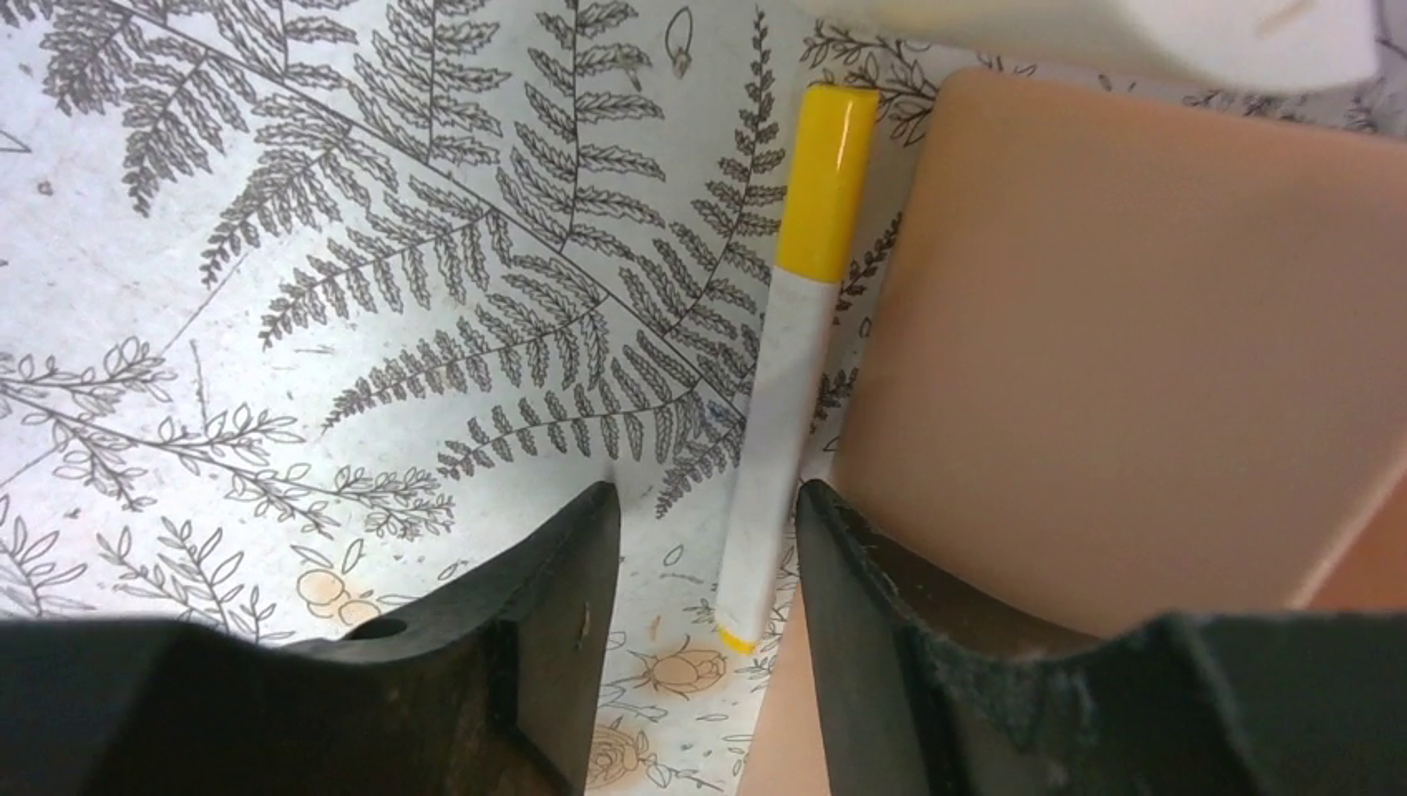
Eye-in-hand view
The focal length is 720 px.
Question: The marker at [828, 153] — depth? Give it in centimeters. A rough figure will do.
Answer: Roughly 12 cm.

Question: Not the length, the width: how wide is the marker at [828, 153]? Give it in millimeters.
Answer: It measures about 12 mm.

